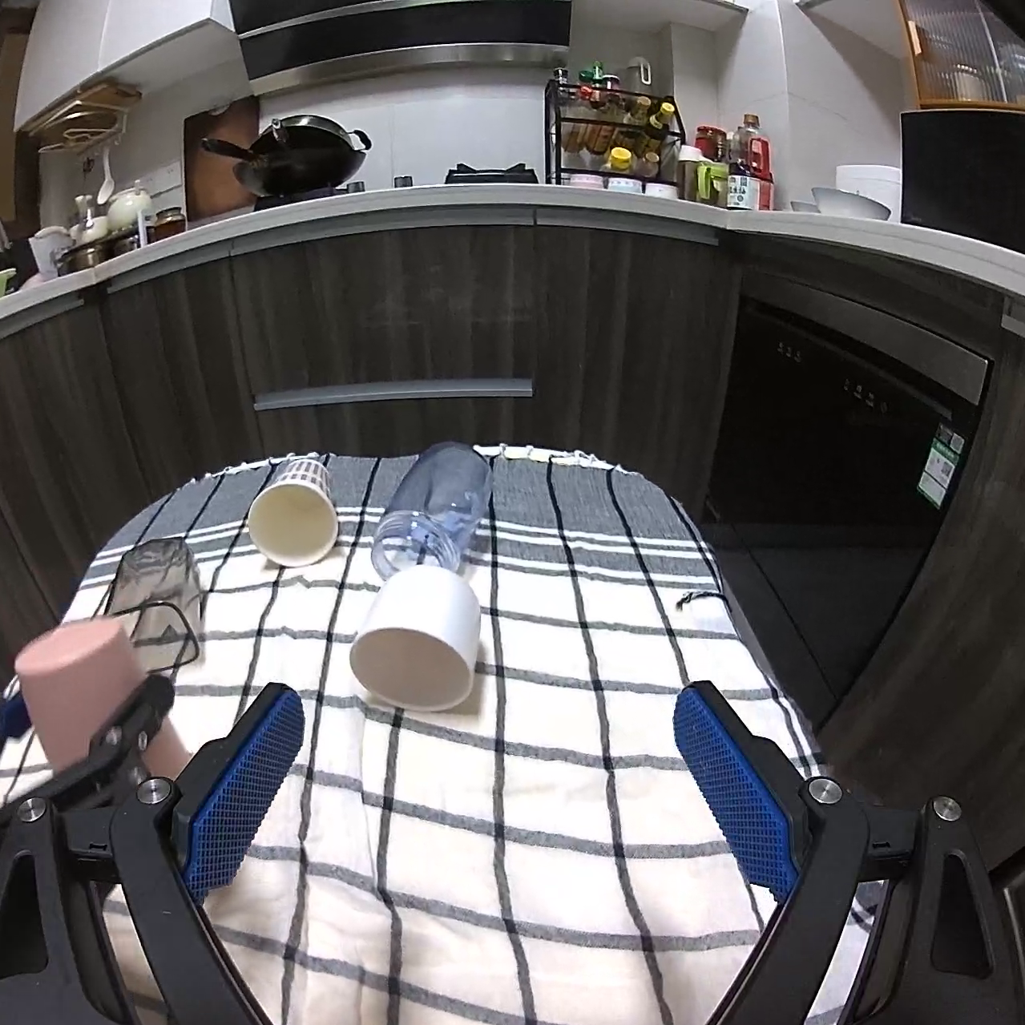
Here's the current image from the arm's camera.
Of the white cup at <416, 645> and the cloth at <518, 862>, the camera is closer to the cloth.
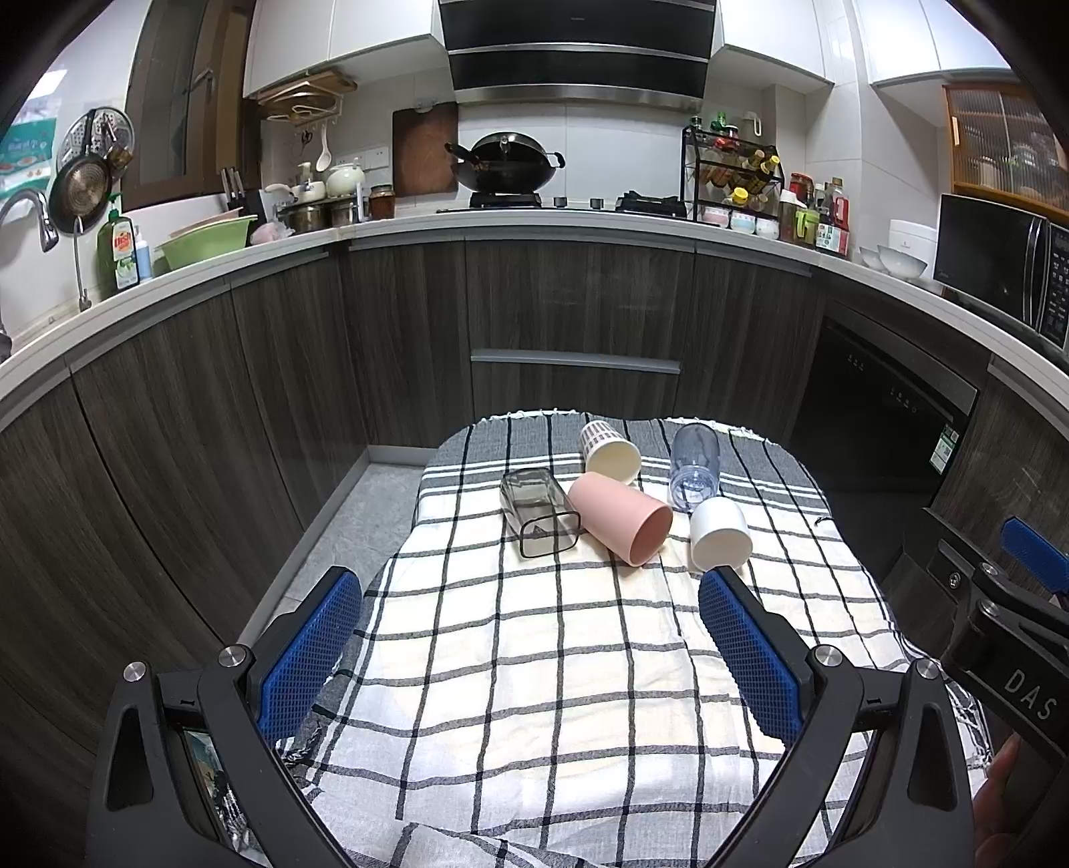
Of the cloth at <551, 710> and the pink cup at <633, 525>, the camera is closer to the cloth.
